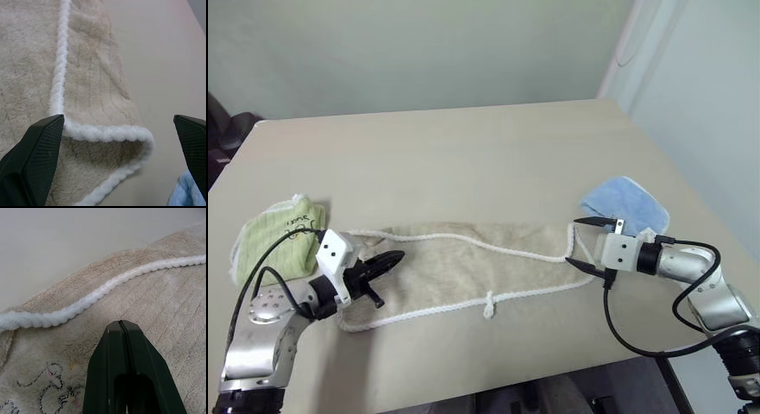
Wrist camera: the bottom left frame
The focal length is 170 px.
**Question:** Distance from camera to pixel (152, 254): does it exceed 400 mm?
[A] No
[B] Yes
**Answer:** A

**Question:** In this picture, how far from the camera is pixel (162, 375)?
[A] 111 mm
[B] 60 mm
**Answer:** B

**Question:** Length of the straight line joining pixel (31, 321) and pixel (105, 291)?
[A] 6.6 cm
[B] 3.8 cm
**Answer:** A

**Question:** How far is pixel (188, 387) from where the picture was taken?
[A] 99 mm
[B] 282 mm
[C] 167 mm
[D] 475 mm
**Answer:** A

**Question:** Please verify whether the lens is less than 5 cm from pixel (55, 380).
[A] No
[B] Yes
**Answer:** A

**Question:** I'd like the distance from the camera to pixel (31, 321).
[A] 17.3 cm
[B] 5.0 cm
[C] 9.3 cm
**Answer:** C

